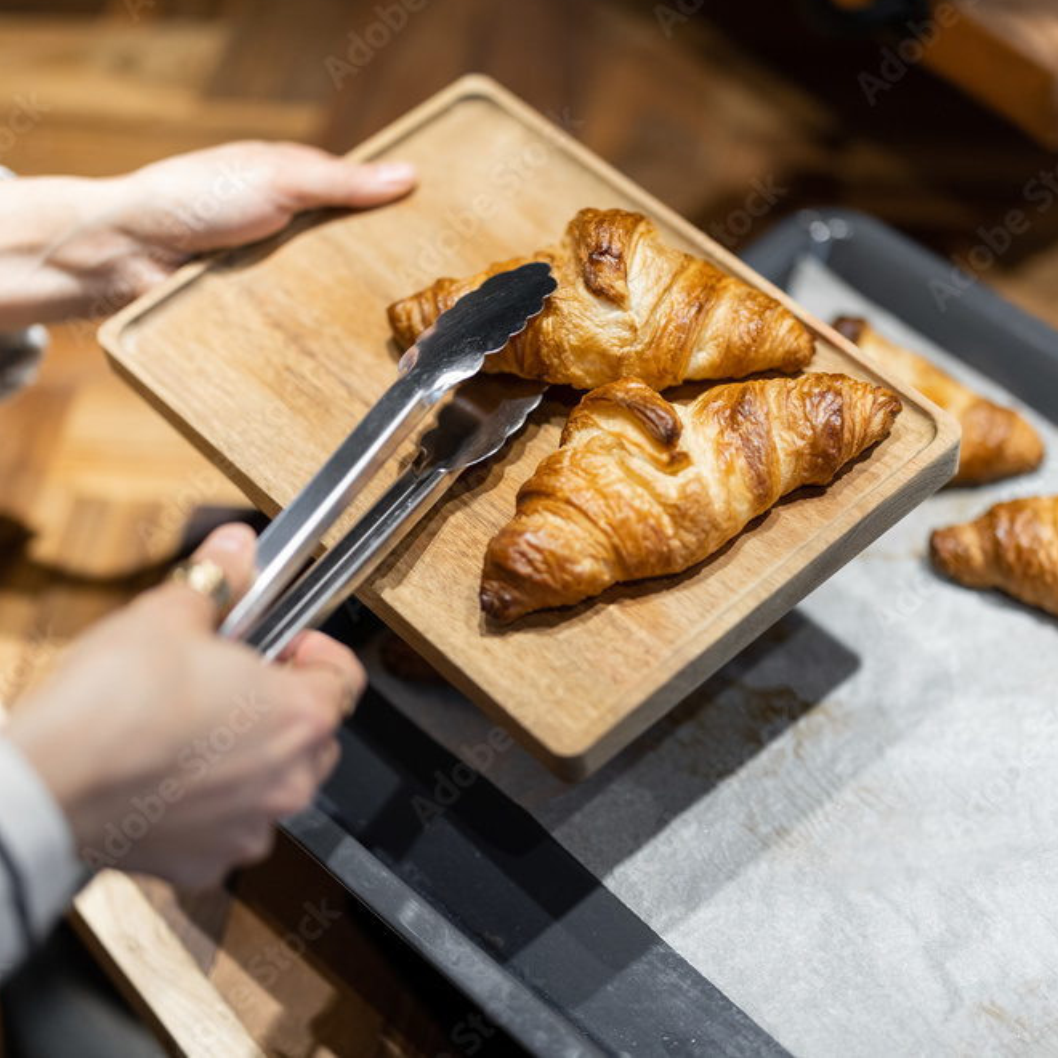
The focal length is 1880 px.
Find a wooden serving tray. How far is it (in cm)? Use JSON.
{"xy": [337, 358], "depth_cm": 70.4}
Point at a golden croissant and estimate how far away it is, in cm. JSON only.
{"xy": [627, 314], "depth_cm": 66.7}
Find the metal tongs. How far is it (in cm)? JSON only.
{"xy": [377, 443], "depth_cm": 62.5}
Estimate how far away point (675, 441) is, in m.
0.638
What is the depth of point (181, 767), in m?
0.534
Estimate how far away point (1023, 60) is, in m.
0.872
